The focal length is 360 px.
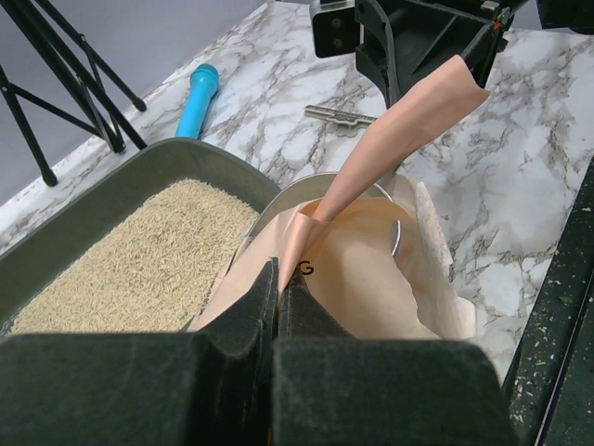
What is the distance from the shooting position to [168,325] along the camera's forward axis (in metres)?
0.378

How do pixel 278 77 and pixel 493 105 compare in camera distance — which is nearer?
pixel 493 105

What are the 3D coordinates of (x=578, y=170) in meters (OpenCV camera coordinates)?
(0.317, -0.065, 0.408)

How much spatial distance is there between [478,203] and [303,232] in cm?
35.5

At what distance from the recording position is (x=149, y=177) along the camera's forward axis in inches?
19.52

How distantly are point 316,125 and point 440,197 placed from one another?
0.706 ft

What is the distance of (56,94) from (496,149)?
0.642m

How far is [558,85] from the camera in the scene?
0.495m

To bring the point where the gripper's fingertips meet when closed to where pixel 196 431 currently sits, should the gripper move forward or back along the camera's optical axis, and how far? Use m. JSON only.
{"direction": "back", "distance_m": 0.110}

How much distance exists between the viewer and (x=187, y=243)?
435 millimetres

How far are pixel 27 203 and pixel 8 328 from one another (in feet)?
0.753

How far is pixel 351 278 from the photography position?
5.80 inches

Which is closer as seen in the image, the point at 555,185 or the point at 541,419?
the point at 541,419

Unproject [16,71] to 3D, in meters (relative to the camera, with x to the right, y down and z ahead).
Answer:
(-0.402, -0.222, 0.510)

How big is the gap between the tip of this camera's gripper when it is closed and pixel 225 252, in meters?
0.284

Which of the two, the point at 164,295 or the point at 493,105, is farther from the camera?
the point at 493,105

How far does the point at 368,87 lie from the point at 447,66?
0.509m

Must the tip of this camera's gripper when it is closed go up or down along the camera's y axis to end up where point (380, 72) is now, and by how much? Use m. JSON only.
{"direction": "up", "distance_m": 0.135}

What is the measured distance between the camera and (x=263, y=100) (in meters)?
0.606

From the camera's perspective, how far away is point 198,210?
0.472m

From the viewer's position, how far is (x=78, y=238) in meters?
0.460

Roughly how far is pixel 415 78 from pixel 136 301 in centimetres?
35.8

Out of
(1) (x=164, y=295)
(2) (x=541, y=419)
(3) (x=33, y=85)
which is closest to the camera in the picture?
(2) (x=541, y=419)

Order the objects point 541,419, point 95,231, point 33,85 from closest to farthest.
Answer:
point 541,419 < point 95,231 < point 33,85

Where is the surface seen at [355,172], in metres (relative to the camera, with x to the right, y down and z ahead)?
(0.017, -0.017, 0.115)

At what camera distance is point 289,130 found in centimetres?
54.6

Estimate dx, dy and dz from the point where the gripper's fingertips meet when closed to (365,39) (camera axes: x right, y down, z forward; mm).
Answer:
(59, -169, 139)
